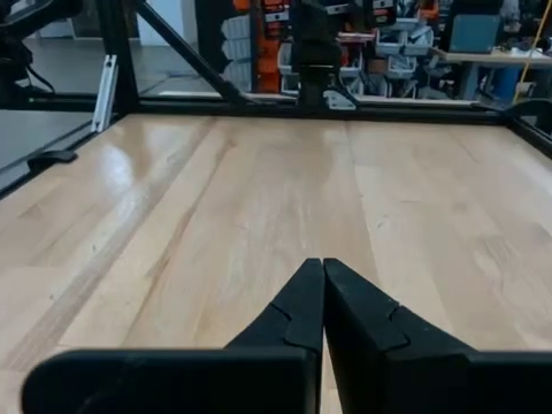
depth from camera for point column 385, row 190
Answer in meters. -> 0.459
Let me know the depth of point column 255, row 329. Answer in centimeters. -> 6.4
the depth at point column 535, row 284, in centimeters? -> 31.1
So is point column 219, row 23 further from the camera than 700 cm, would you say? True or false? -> False
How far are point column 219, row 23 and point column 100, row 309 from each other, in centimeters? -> 312.0
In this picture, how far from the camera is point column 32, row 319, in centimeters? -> 28.0
